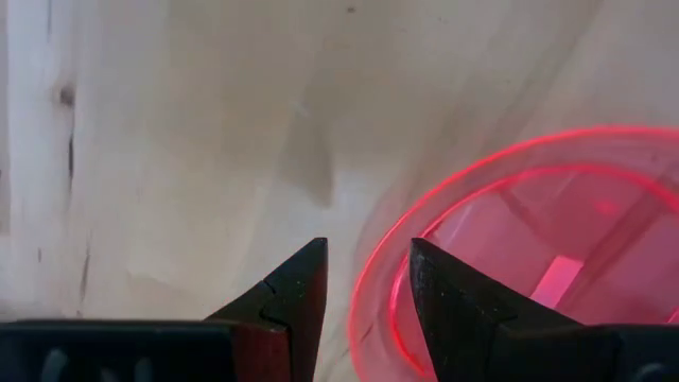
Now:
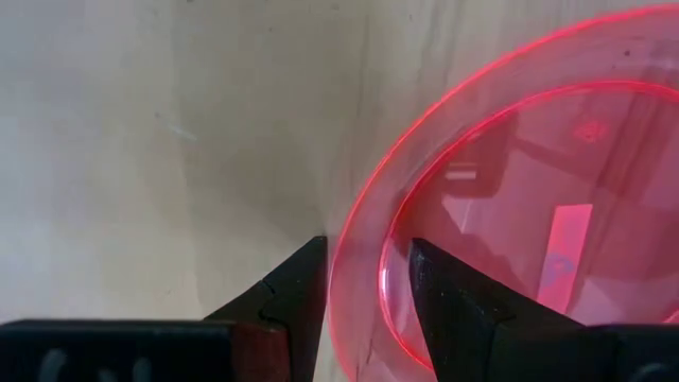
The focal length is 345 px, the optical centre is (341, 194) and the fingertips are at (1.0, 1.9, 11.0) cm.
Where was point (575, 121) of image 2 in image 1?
[596, 195]
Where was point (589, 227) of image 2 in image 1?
[576, 280]
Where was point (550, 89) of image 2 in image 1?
[587, 165]
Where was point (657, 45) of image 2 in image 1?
[672, 161]
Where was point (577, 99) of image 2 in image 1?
[604, 179]
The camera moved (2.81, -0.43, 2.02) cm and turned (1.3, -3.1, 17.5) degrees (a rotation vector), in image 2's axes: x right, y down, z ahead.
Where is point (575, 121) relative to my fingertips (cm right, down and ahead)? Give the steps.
In image 1: (596, 195)
Lens distortion: small
Without the rotation = (596, 195) rotated by (-1.3, 3.1, -17.5) degrees = (614, 120)
Parallax in x = 614 − 575 = 39 px
Pixels from centre = 614 − 341 = 273 px
Depth = (focal length × move right − pixels from centre × move ahead) ÷ parallax = (345 × 2.81 − 273 × 2.02) ÷ 39 = (969.45 − 551.46) ÷ 39 = 417.99 ÷ 39 = 10.7 cm
Right of the camera = (x − centre x) × depth ÷ focal length = (575 − 341) × 10.7 ÷ 345 = 7.3 cm
Down from the camera = (y − centre y) × depth ÷ focal length = (121 − 194) × 10.7 ÷ 345 = -2.3 cm
From the fingertips = (right, down, depth) − fingertips = (7.3, -2.3, 10.7) − (1.0, 1.9, 11.0) = (6.3, -4.2, -0.3) cm
Would the fingertips close on that exact spot? no
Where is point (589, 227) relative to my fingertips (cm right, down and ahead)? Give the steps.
In image 1: (576, 280)
Lens distortion: small, but there's too little parallax to triangulate reliably
Estimated depth ≈ 11.3 cm
Right of the camera = (x − centre x) × depth ÷ focal length = (589 − 341) × 11.3 ÷ 345 = 8.1 cm
Down from the camera = (y − centre y) × depth ÷ focal length = (227 − 194) × 11.3 ÷ 345 = 1.1 cm
From the fingertips = (right, down, depth) − fingertips = (8.1, 1.1, 11.3) − (1.0, 1.9, 11.0) = (7.1, -0.8, 0.3) cm
Would the fingertips close on that exact spot? no
